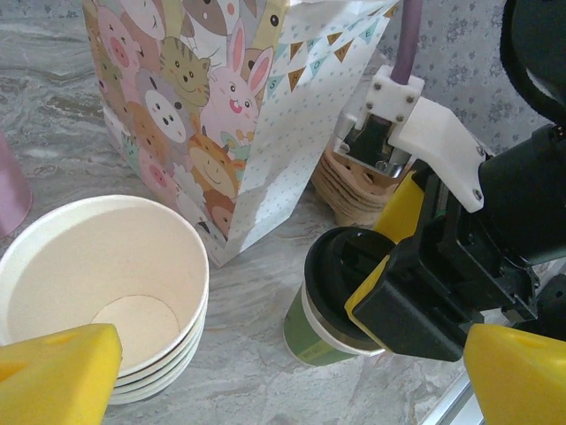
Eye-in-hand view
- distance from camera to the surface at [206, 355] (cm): 31
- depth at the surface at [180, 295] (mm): 231
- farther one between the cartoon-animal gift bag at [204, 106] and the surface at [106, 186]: surface at [106, 186]
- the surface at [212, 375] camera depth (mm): 304
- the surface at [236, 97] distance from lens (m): 0.21
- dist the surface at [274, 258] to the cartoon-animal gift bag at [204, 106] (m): 0.20
